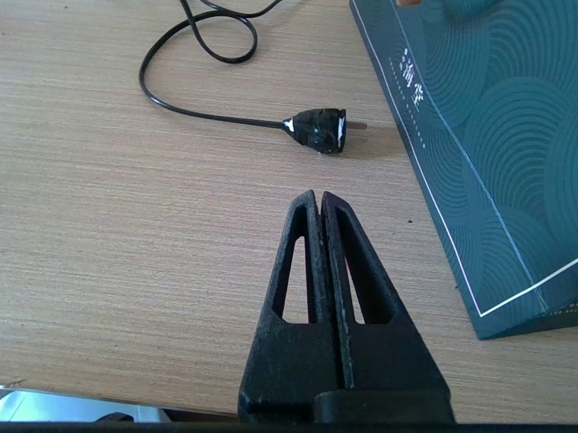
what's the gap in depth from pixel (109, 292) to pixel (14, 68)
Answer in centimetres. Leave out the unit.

8.5

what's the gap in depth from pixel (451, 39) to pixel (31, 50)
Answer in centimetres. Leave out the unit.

12.0

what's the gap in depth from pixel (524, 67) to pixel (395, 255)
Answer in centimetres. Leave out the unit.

8.4

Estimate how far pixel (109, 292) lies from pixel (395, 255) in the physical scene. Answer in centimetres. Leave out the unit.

17.2

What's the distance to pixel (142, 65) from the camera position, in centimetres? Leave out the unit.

30.7

